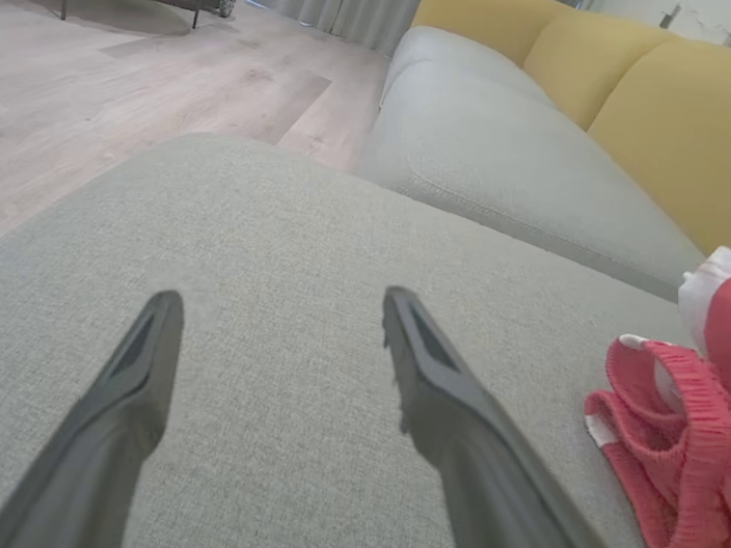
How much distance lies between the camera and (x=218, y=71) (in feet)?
6.282

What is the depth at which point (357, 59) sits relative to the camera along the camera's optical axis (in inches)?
123.71

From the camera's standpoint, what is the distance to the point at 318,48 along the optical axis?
9.989 ft

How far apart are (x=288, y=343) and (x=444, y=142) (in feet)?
2.088

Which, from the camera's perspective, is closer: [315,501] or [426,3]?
[315,501]

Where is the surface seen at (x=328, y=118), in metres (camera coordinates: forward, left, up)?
(1.950, 0.142, 0.600)

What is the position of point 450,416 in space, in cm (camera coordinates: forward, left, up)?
(7.9, -1.2, -2.1)

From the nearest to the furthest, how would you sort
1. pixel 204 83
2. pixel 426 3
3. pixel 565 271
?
pixel 565 271, pixel 204 83, pixel 426 3

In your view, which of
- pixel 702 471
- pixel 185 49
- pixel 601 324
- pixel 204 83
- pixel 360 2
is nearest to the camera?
pixel 702 471

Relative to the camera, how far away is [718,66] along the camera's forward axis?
48.34 inches

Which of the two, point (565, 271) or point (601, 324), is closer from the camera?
point (601, 324)

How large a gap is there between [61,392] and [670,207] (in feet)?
3.957

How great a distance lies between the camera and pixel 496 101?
4.099 ft

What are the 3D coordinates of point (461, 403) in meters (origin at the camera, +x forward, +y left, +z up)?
(0.077, -0.014, -0.019)

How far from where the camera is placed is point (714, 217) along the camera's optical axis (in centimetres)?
100.0

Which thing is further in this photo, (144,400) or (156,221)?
(156,221)

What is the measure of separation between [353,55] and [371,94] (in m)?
0.854

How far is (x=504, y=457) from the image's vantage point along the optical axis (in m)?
0.070

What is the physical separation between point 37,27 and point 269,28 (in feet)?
5.559

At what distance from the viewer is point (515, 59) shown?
9.079ft

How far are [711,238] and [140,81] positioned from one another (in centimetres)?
152.6

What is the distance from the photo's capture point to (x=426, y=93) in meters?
1.149

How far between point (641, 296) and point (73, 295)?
1.672 ft
